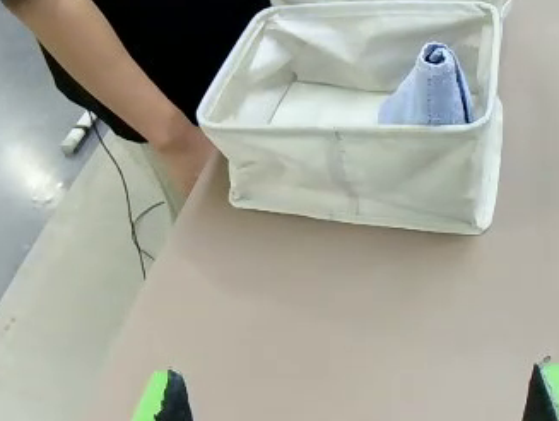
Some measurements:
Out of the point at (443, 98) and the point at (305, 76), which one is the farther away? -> The point at (305, 76), by depth.
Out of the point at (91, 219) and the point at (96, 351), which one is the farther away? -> The point at (91, 219), by depth.
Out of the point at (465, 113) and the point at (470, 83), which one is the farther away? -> The point at (470, 83), by depth.
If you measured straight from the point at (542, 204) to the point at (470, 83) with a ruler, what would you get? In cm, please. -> Best guess: 18.3cm.
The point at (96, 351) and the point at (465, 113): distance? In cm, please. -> The distance is about 138.6cm.
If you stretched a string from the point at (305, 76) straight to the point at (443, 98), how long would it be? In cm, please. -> ~30.7cm
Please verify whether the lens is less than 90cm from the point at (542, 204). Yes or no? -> Yes
